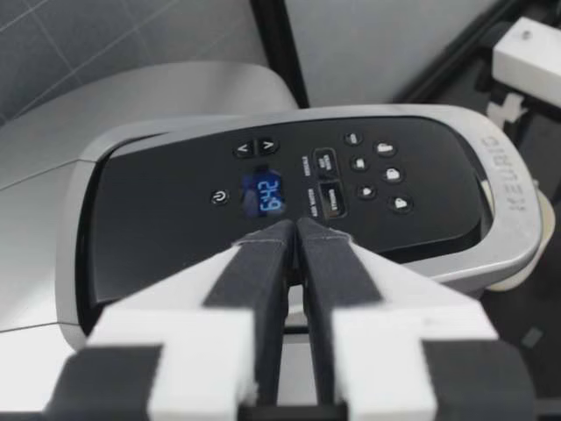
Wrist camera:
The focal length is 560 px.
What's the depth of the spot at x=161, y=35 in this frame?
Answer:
Roughly 37.7 cm.
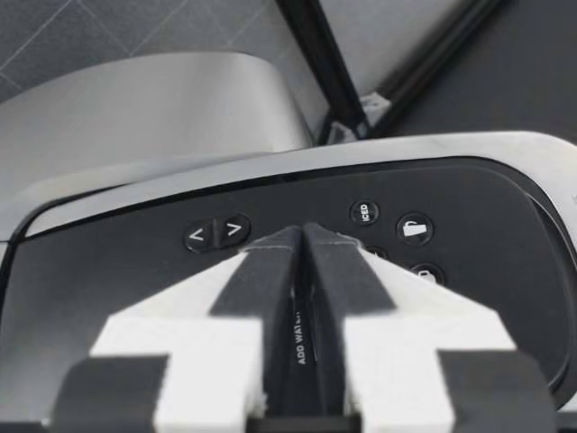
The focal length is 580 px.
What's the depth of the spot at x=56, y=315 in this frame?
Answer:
Roughly 18.2 cm.
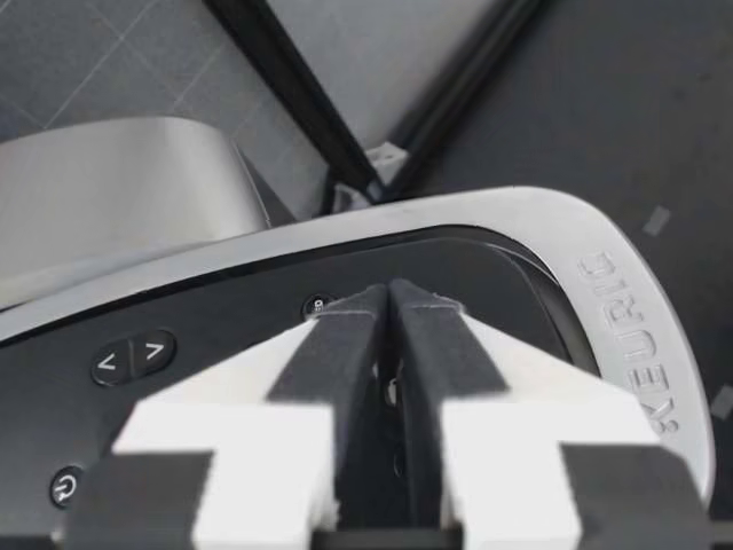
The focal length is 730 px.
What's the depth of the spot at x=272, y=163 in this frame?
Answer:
Roughly 41.0 cm.
